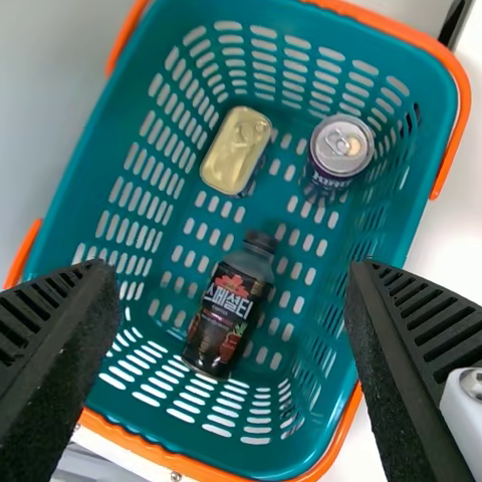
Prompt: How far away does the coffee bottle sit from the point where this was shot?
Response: I'd say 16.1in.

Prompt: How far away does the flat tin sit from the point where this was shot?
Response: I'd say 17.6in.

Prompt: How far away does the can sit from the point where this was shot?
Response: I'd say 13.2in.

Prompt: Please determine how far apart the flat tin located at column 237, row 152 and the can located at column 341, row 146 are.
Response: 5.8in or so.

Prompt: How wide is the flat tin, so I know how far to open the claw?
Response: 2.3in or so.

